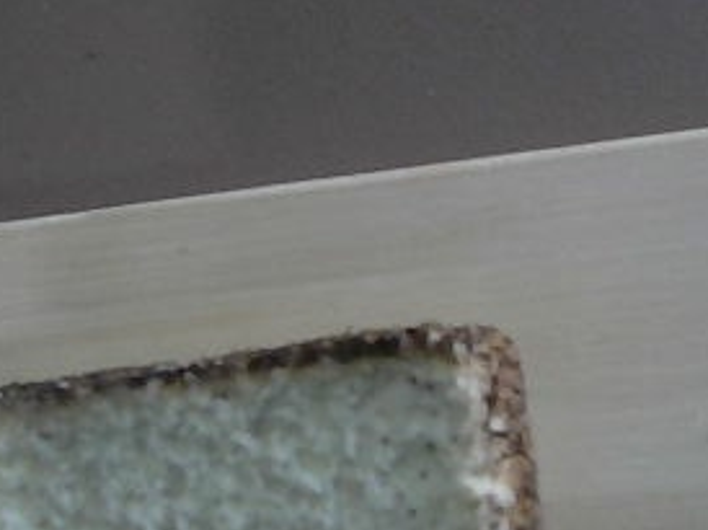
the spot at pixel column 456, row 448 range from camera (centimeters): 14.6
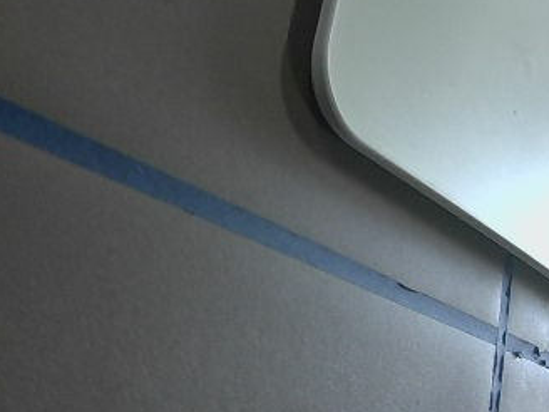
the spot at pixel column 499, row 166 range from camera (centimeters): 44.3
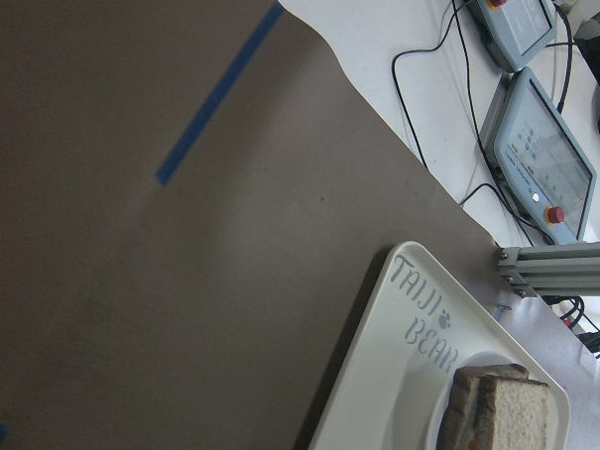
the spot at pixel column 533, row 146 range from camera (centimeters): 79.4
